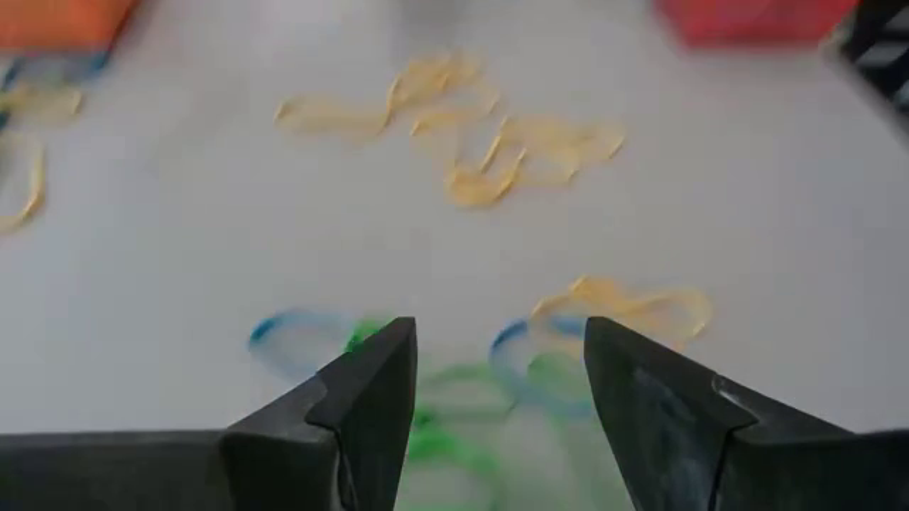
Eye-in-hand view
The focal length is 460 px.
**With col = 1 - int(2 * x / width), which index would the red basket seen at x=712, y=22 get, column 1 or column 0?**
column 0

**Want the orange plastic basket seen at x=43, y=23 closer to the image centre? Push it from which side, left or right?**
left

